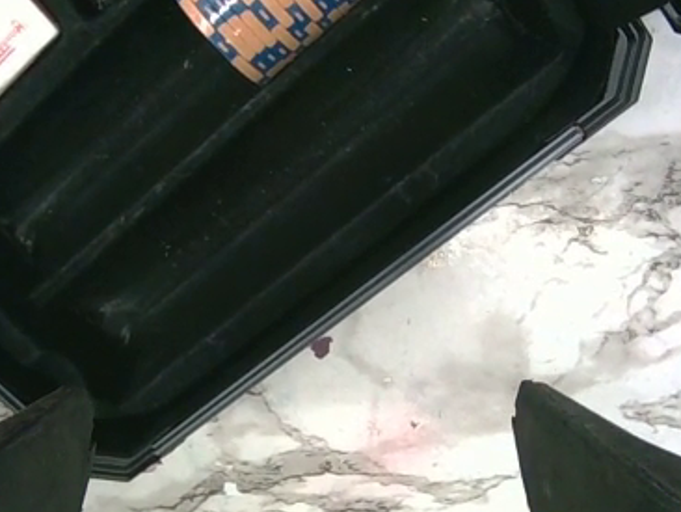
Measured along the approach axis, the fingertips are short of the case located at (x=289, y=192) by 0.106 m.
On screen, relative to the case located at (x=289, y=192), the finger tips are lower.
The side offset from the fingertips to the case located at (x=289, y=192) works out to 0.008 m left.
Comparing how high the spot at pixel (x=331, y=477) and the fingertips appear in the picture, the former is lower.
